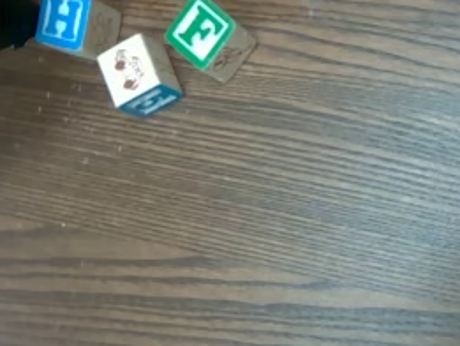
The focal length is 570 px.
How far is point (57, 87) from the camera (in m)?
0.349
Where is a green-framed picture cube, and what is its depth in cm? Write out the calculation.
Position in the image: (208, 39)
Endpoints: (180, 13), (240, 65)
Apparent size = √((240 - 180)² + (65 - 13)²) = 79 px
Physical size ≈ 4.2 cm
Distance = focal length × physical size / apparent size = 570 × 4.2 / 79 = 30.3 cm
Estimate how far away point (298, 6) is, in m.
0.311
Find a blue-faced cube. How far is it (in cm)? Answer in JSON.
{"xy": [80, 22], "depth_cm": 30.1}
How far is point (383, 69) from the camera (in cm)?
30.2
